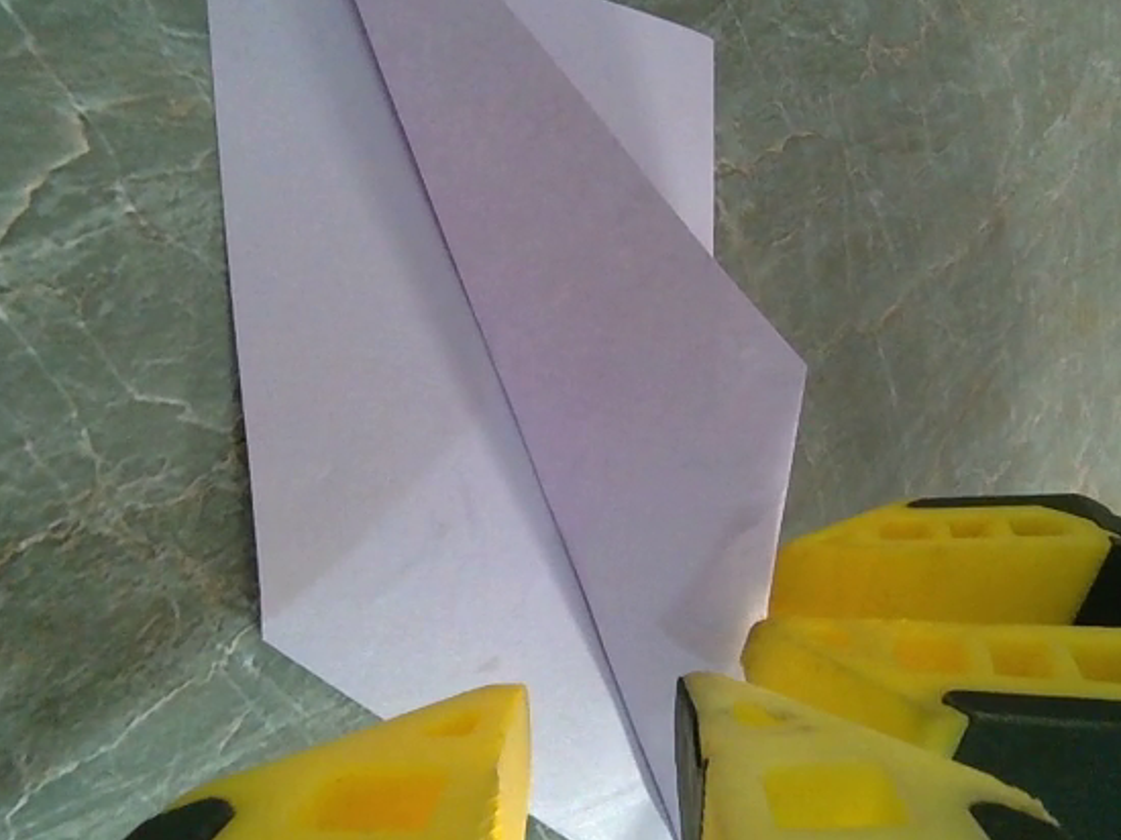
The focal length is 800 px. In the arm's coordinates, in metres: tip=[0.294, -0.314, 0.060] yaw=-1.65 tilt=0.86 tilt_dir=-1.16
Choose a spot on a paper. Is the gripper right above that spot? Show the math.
Paper: at (420, 582)
Where the gripper would land: (396, 626)
Gap right in the picture ~ 0.005 m
Gap up in the picture ~ 0.005 m
Picture right, in the arm's axes = (cos(yaw), sin(yaw)) = (cos(-1.65), sin(-1.65)) = (-0.079, -0.997)
Picture up, in the arm's axes = (-sin(yaw), cos(yaw)) = (0.997, -0.079)
Move = gap right * picture right + gap up * picture up = 0.005 * (-0.079, -0.997) + 0.005 * (0.997, -0.079) = (0.005, -0.005) m
Goal = tip + move = (0.294, -0.314) + (0.005, -0.005) = (0.299, -0.319) m
Distance to move = sqrt(0.005**2 + (-0.005)**2) = 0.007 m
Lined up (within 0.02 m)? 0.007 < 0.02, so yes
